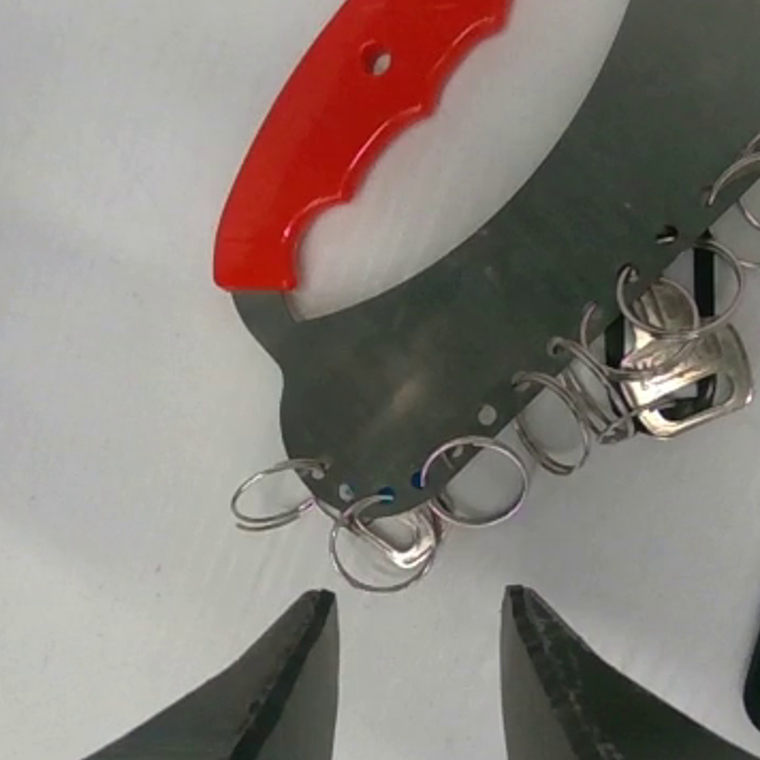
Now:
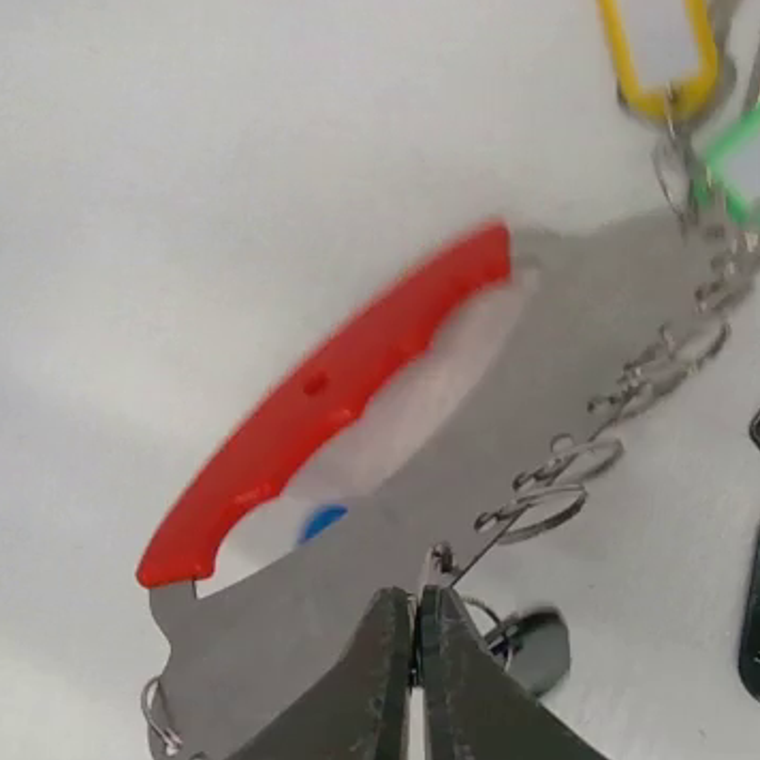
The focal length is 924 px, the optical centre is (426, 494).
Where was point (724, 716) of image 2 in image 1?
hidden
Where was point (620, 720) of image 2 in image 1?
hidden
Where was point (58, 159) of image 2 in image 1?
[15, 54]
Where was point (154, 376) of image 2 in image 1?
[118, 316]
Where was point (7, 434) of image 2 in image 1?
out of view
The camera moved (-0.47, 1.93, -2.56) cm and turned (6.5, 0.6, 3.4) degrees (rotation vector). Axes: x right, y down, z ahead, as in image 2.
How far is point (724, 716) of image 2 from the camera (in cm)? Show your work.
Match in image 1: hidden, so can't triangulate
Depth by eye ≈ 21.6 cm
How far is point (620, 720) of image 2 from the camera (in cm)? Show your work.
Match in image 1: hidden, so can't triangulate
Depth by eye ≈ 22.3 cm
